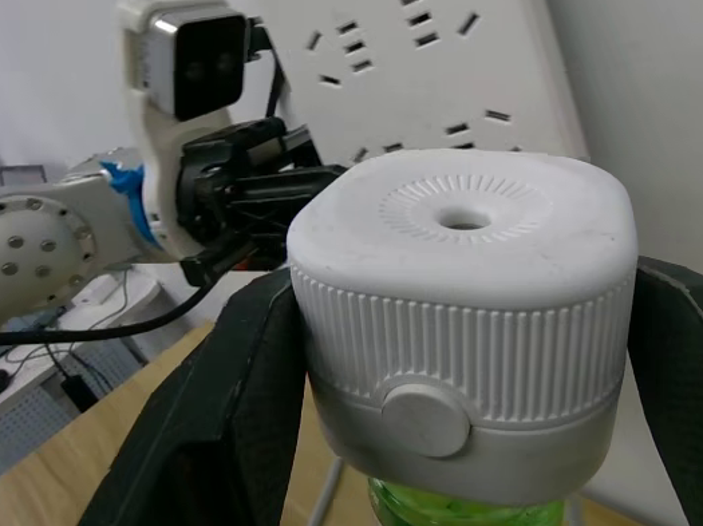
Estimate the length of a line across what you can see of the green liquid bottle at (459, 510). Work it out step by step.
True size ~ 3.6 cm
Opposite edges: (374, 510), (563, 510)
Apparent size = 563 - 374 = 189 px
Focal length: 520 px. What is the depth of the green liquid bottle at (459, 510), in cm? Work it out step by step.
Distance = focal length * true size / apparent size = 520 * 3.6 / 189 = 9.9 cm
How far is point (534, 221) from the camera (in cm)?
8.5
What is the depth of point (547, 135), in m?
0.16
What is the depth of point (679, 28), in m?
0.17
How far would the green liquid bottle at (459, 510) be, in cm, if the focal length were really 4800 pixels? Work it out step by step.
Distance = focal length * true size / apparent size = 4800 * 3.6 / 189 = 91.4 cm
